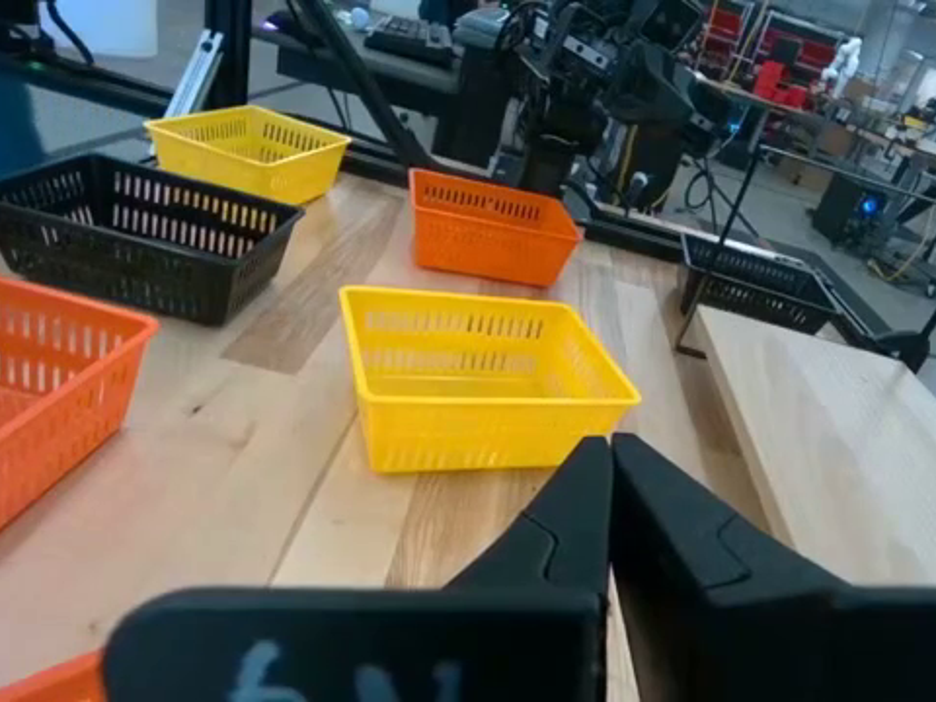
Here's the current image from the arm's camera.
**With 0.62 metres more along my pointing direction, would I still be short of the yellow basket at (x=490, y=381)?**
No

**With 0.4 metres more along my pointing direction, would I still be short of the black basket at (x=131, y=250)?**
No

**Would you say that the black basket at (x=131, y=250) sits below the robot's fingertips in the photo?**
No

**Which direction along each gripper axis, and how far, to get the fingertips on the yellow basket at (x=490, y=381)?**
5.2 centimetres left, then 11.6 centimetres down, then 30.4 centimetres forward

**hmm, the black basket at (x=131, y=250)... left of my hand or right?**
Left

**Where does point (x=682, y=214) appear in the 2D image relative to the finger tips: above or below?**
Above

